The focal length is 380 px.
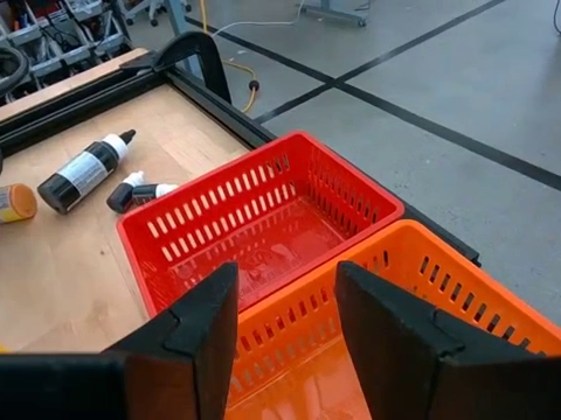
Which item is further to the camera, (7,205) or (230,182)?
(7,205)

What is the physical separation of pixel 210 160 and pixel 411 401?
1.089ft

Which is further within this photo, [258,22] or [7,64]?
[258,22]

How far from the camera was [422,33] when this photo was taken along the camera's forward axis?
2364mm

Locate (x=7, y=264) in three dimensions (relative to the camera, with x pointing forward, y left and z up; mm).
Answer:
(314, 243, -48)

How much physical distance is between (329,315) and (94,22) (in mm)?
2032

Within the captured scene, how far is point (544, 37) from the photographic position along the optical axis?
2075 mm

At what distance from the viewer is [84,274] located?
0.959ft

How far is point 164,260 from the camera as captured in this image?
27.4 centimetres

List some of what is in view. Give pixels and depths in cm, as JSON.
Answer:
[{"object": "red bin", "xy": [260, 222], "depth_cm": 30.1}, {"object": "orange bin", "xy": [414, 259], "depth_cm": 21.1}]

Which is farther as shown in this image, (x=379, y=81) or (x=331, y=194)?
(x=379, y=81)

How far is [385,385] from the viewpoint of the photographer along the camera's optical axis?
7.9cm

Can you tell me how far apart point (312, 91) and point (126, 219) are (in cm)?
196.2

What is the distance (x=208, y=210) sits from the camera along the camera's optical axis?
0.278m

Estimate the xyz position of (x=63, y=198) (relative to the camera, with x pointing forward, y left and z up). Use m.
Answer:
(0.335, 0.202, 0.010)

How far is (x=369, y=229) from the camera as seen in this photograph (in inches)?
8.36

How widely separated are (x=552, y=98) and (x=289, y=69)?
1316 millimetres

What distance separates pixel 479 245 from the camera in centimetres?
125.4
